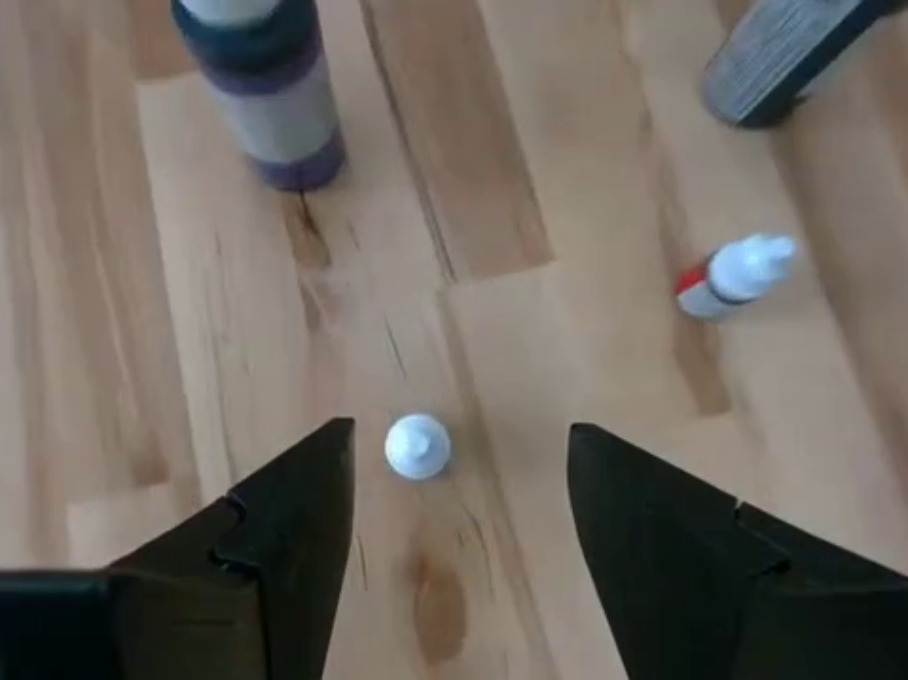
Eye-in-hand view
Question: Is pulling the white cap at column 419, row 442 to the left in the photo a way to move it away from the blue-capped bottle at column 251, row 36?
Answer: No

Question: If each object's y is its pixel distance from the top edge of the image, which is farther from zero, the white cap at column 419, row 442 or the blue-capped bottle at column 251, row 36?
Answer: The white cap

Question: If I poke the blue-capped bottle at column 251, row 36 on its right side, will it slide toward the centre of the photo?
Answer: No

